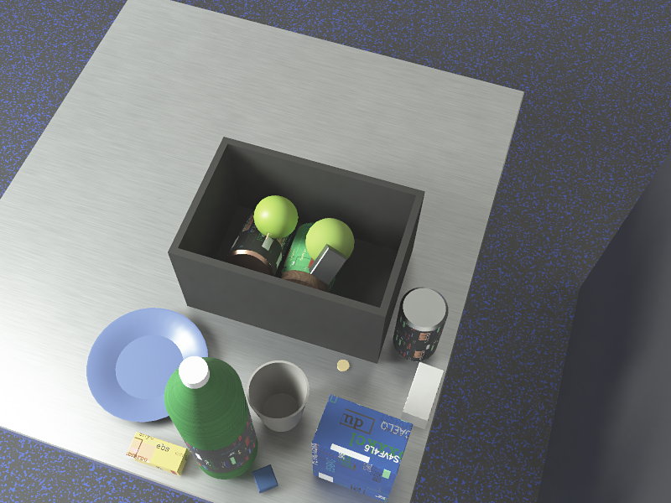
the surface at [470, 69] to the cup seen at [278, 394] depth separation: 114 centimeters
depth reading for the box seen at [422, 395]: 108 centimeters
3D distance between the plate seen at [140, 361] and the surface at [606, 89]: 164 centimeters
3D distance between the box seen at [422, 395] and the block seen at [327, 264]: 22 centimeters
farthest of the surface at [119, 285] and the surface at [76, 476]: the surface at [76, 476]
